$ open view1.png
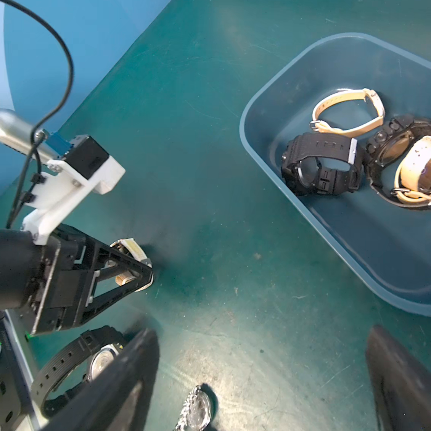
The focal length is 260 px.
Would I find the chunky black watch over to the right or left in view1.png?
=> Right.
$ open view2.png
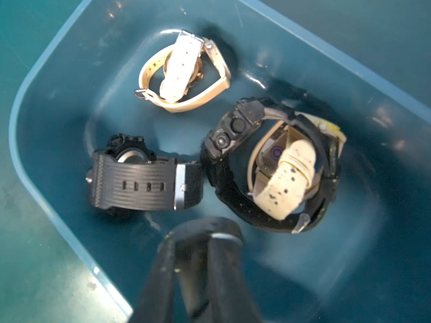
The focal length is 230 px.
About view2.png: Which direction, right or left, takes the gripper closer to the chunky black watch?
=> Left.
